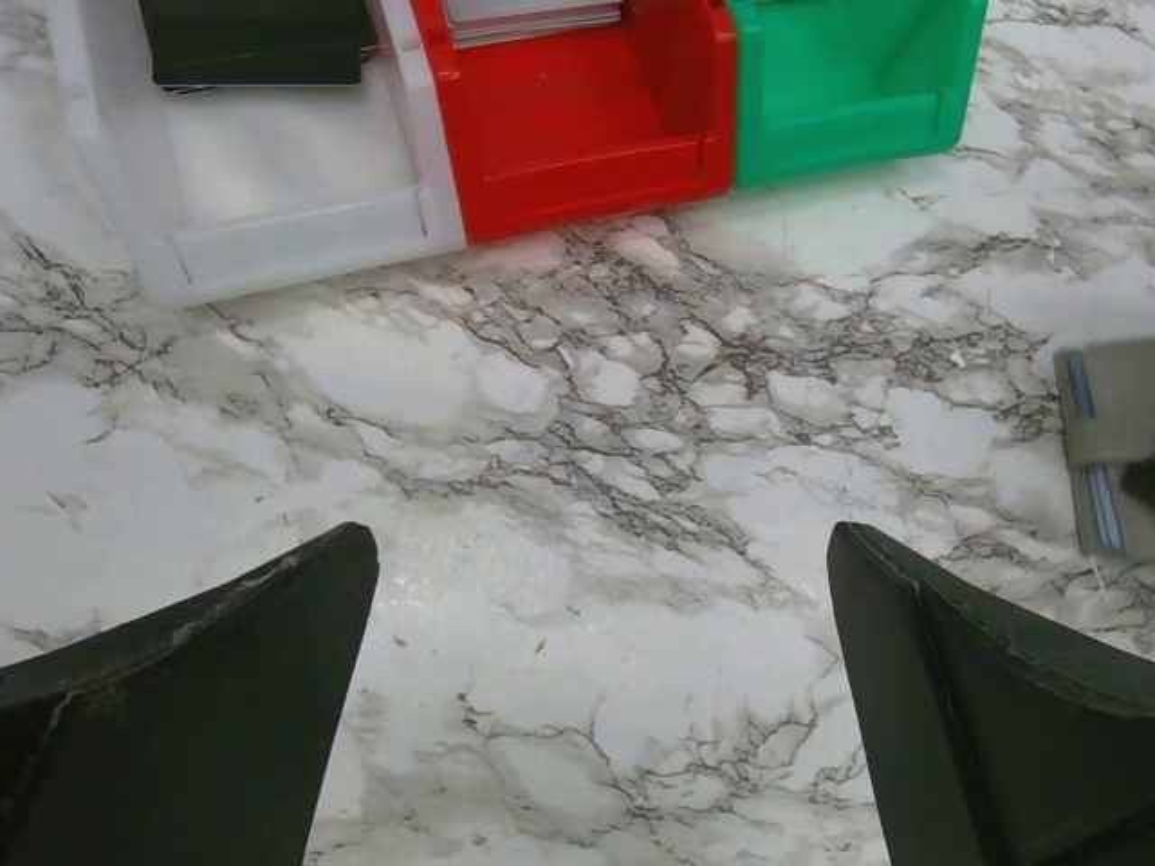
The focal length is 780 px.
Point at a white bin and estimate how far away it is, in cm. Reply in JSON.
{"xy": [271, 188], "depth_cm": 34.3}
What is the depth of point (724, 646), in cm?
33.0
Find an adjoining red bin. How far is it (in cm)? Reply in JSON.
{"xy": [589, 112], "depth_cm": 37.7}
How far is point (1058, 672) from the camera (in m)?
0.077
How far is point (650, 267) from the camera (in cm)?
36.6
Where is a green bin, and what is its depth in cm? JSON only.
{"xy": [856, 64], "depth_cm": 41.0}
